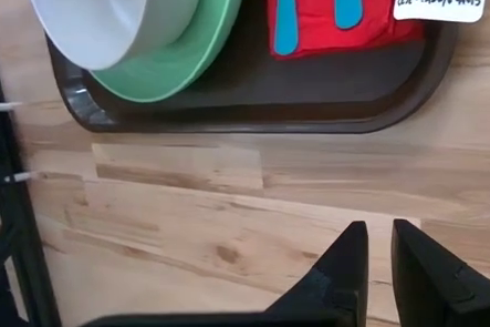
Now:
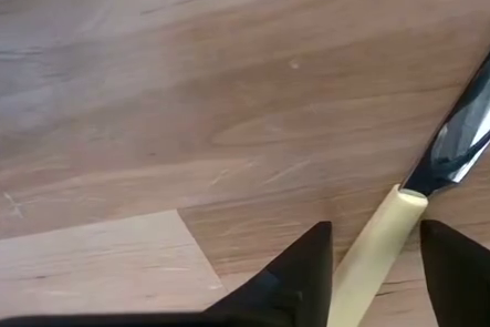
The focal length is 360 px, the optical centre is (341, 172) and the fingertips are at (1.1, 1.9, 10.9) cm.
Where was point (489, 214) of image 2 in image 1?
out of view
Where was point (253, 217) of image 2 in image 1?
[454, 233]
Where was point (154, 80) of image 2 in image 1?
[444, 165]
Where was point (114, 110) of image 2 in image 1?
[422, 170]
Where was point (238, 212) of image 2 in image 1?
[448, 229]
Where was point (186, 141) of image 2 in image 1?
[444, 191]
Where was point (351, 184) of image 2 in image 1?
out of view
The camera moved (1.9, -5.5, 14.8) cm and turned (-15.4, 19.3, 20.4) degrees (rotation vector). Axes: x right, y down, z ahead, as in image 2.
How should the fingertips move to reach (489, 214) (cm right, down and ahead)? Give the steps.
Same point in image 1: out of view, so can't triangulate
Depth by eye ≈ 10.8 cm
Right of the camera = (x - centre x) * depth / focal length = (489 - 341) * 10.8 / 360 = 4.4 cm
Down from the camera = (y - centre y) * depth / focal length = (214 - 172) * 10.8 / 360 = 1.3 cm
Offset = (right, down, depth) - fingertips = (4.4, 1.3, 10.8) - (1.1, 1.9, 10.9) = (3.3, -0.6, -0.1) cm
Between the fingers? maybe
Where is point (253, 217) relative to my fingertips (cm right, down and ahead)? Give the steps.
Same point in image 1: (454, 233)
Lens distortion: small
Without the rotation = (454, 233) rotated by (15.4, -19.3, -20.4) degrees = (328, 116)
Shift in y = 116 - 217 = -101 px
Pixels from centre = 116 - 172 = -56 px
Depth = (focal length * move down - pixels from centre * move ahead) / shift = (360 * (-5.5) - (-56) * 14.8) / (-101) = (-1980 - (-828.8)) / (-101) = -1151.2 / (-101) = 11.4 cm
Right of the camera = (x - centre x) * depth / focal length = (253 - 341) * 11.4 / 360 = -2.8 cm
Down from the camera = (y - centre y) * depth / focal length = (217 - 172) * 11.4 / 360 = 1.4 cm
Offset = (right, down, depth) - fingertips = (-2.8, 1.4, 11.4) - (1.1, 1.9, 10.9) = (-3.9, -0.5, 0.5) cm
Between the fingers? maybe
